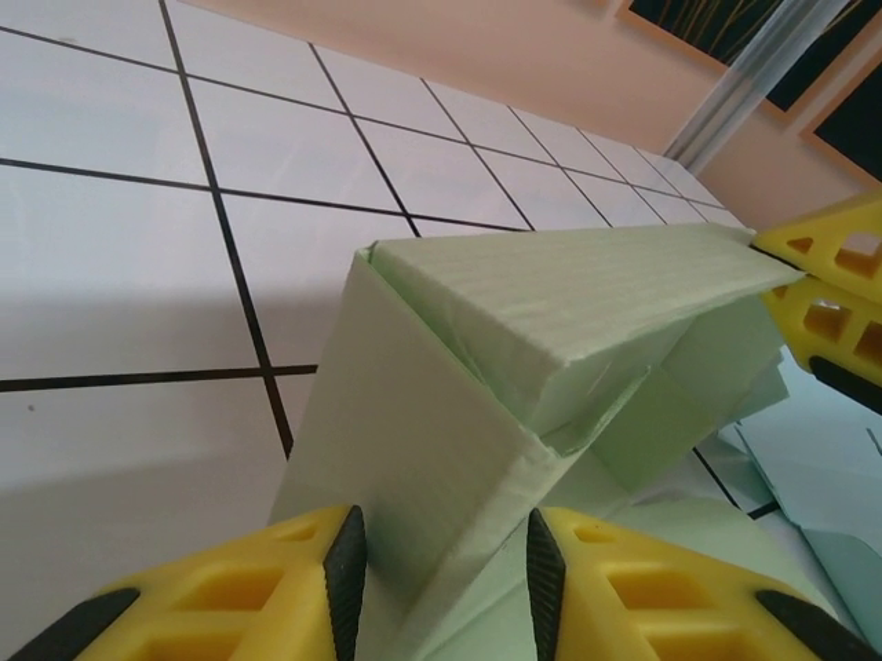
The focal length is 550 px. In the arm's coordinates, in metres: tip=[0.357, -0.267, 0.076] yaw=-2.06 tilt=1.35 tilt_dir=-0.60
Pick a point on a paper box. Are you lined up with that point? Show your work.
Paper box: at (551, 324)
Going straight down, the gripper lands at: (446, 531)
Offset right in the picture ≈ -0.007 m (as if seen from straight overhead; perspective puts the point's pixel right of the landing spot)
Offset up in the picture ≈ 0.007 m
Picture right, in the arm's axes = (cos(yaw), sin(yaw)) = (cos(-2.06), sin(-2.06)) = (-0.470, -0.883)
Picture up, in the arm's axes = (-sin(yaw), cos(yaw)) = (0.883, -0.470)
Move = offset right × picture right + offset up × picture up = -0.007 × (-0.470, -0.883) + 0.007 × (0.883, -0.470) = (0.009, 0.003) m
New position = tip + move = (0.357, -0.267) + (0.009, 0.003) = (0.366, -0.264) m
Distance to move = √(0.009² + 0.003²) = 0.009 m
Lined up (within 0.02 m)? 0.009 < 0.02, so yes
